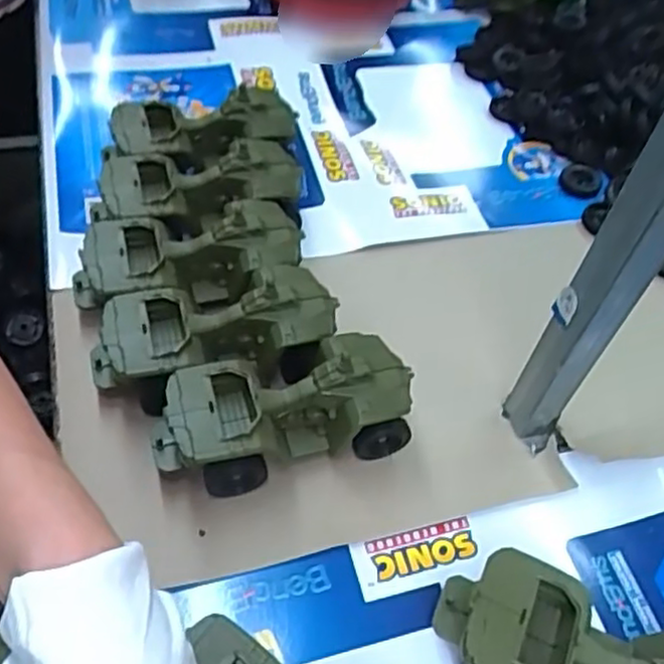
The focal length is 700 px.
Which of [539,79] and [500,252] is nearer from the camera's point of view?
[500,252]

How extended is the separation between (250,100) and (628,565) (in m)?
0.51

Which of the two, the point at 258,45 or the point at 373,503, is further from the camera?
the point at 258,45

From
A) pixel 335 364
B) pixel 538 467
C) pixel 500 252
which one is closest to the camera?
pixel 335 364

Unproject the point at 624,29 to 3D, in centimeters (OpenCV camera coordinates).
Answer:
(35.0, -36.2, 84.1)

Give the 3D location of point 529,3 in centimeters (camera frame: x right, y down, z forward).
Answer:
(26.4, -43.9, 94.0)

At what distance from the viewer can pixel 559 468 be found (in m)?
0.55

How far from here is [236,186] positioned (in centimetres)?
63.5

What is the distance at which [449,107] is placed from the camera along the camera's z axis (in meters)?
0.81

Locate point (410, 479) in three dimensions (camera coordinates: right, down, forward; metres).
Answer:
(0.061, 0.114, 0.543)

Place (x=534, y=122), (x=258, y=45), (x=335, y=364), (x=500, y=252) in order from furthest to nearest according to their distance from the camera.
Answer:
1. (x=258, y=45)
2. (x=534, y=122)
3. (x=500, y=252)
4. (x=335, y=364)

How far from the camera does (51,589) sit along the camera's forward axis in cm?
20.3

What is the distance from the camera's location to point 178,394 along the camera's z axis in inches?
19.28

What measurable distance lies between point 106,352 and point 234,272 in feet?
0.43

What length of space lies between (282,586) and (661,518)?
0.29m

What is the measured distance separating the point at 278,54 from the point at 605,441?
1.936 feet

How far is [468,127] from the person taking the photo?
0.80 m

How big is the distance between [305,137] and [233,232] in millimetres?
213

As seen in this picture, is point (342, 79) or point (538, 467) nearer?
point (538, 467)

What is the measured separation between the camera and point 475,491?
1.765 feet

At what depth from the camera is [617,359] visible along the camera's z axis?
693 mm

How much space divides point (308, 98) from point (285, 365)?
389 millimetres

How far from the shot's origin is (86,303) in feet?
1.90
